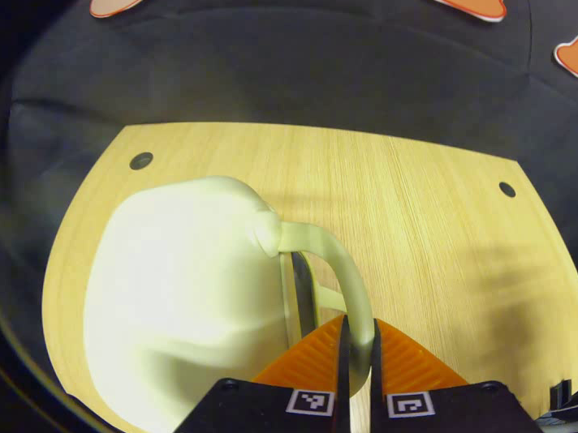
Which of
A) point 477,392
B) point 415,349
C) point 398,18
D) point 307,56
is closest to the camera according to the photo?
point 477,392

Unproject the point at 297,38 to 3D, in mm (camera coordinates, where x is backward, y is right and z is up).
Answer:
(-345, -12, 338)

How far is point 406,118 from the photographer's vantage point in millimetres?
474

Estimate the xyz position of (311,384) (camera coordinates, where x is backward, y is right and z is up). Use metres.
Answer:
(-0.079, 0.003, -0.072)

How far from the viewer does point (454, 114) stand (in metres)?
0.435

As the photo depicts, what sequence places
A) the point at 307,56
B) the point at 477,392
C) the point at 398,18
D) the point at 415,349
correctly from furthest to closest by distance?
1. the point at 307,56
2. the point at 398,18
3. the point at 415,349
4. the point at 477,392

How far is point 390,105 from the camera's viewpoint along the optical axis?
1.492 ft

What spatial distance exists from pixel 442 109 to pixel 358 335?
1.755 ft

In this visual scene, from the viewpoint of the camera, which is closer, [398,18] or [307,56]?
[398,18]

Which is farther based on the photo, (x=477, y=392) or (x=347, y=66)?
(x=347, y=66)

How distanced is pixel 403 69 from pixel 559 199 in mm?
759

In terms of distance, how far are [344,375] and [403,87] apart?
1.709ft

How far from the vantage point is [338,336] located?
0.380ft

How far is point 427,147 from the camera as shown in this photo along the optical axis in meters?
0.540

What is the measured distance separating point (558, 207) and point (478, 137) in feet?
1.769

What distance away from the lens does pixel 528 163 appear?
0.469 meters

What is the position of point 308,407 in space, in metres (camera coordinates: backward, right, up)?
(-0.061, 0.000, -0.067)

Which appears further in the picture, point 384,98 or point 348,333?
point 384,98

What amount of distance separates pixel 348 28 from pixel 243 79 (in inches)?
8.71

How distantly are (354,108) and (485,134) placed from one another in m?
0.327

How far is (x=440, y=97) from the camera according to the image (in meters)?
0.408

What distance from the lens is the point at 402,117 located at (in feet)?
1.556

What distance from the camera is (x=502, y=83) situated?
0.326 m
